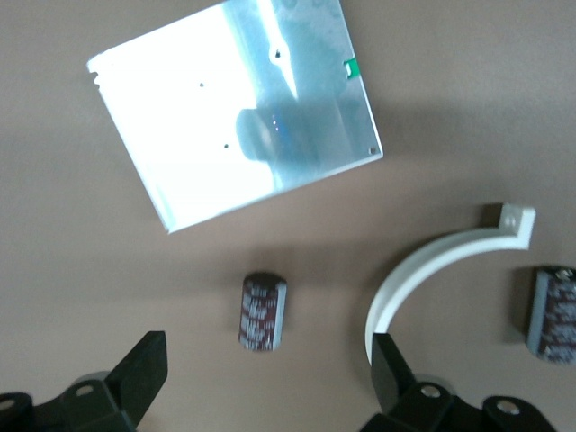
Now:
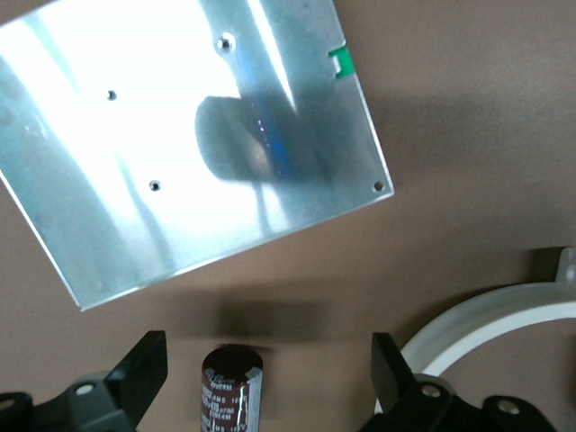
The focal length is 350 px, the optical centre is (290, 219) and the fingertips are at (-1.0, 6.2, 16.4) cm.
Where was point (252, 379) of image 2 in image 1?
[280, 290]
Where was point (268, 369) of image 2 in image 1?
[289, 291]
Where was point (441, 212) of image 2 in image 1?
[418, 174]
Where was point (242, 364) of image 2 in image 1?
[273, 280]
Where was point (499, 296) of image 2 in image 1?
[458, 237]
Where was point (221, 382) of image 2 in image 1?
[259, 289]
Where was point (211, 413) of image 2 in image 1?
[250, 314]
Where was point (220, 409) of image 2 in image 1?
[257, 311]
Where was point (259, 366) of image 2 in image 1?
[284, 284]
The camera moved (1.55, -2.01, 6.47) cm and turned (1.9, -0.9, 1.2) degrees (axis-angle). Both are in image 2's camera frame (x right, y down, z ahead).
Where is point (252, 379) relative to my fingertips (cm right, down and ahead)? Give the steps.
Match in image 1: (280, 290)
Lens distortion: small
With the camera's turn undone = (280, 290) rotated by (-1.9, 0.9, -1.2) degrees = (287, 302)
Parallax in y = 302 - 379 = -77 px
Pixels from centre = 302 - 219 = 83 px
Depth = (focal length * move down - pixels from centre * move ahead) / parallax = (350 * (-2.01) - 83 * 6.47) / (-77) = (-703.5 - 537.01) / (-77) = -1240.51 / (-77) = 16.1 cm
Right of the camera = (x - centre x) * depth / focal length = (252 - 290) * 16.1 / 350 = -1.7 cm
Down from the camera = (y - centre y) * depth / focal length = (379 - 219) * 16.1 / 350 = 7.4 cm
From the fingertips = (right, down, depth) - fingertips = (-1.7, 7.4, 16.1) - (-1.0, 6.2, 16.4) = (-0.7, 1.2, -0.3) cm
If I closed now, would that point be between the fingertips? maybe
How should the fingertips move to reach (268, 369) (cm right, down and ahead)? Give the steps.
Match in image 1: (289, 291)
Lens distortion: small
With the camera's turn undone = (289, 291) rotated by (-1.9, 0.9, -1.2) degrees = (296, 303)
Parallax in y = 303 - 369 = -66 px
Pixels from centre = 303 - 219 = 84 px
Depth = (focal length * move down - pixels from centre * move ahead) / parallax = (350 * (-2.01) - 84 * 6.47) / (-66) = (-703.5 - 543.48) / (-66) = -1246.98 / (-66) = 18.9 cm
Right of the camera = (x - centre x) * depth / focal length = (268 - 290) * 18.9 / 350 = -1.2 cm
Down from the camera = (y - centre y) * depth / focal length = (369 - 219) * 18.9 / 350 = 8.1 cm
From the fingertips = (right, down, depth) - fingertips = (-1.2, 8.1, 18.9) - (-1.0, 6.2, 16.4) = (-0.2, 1.9, 2.5) cm
If I closed now, would that point be between the fingertips? no
